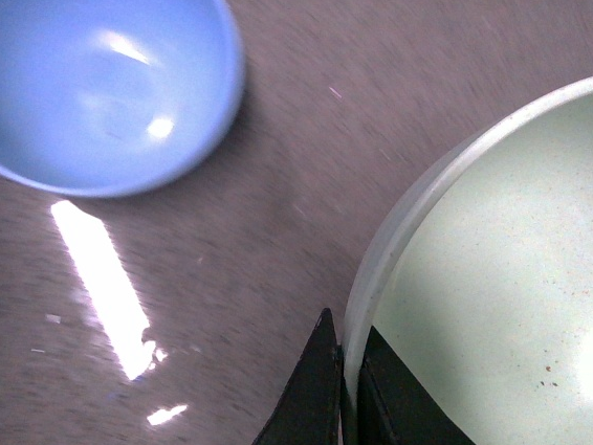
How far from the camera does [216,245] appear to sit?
0.838 feet

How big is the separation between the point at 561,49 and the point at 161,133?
1.088 ft

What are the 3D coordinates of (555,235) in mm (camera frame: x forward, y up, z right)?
(138, -4, 86)

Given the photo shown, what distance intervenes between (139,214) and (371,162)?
0.511ft

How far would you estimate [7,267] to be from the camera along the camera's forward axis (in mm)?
231

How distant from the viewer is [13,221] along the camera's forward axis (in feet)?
0.78

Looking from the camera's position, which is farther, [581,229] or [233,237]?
[233,237]

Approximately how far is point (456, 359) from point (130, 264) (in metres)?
0.19

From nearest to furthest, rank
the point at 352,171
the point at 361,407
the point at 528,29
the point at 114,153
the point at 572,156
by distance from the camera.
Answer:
1. the point at 361,407
2. the point at 572,156
3. the point at 114,153
4. the point at 352,171
5. the point at 528,29

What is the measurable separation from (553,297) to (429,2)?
0.27 m

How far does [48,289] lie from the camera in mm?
233

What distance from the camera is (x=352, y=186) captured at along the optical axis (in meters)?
0.28

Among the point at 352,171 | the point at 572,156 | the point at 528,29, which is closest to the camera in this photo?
the point at 572,156

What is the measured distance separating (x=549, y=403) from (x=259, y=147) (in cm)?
20.5

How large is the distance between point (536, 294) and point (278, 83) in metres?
0.21

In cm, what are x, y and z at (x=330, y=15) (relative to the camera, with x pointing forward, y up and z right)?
(30.5, 15.2, 2.5)

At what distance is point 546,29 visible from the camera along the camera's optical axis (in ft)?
1.14

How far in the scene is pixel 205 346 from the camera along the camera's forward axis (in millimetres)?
244

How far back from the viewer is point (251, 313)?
25.4cm

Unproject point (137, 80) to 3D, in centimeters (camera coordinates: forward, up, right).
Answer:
(24.6, 8.4, -9.4)

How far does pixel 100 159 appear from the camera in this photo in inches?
9.05

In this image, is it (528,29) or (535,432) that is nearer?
(535,432)

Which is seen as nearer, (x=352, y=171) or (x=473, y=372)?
(x=473, y=372)
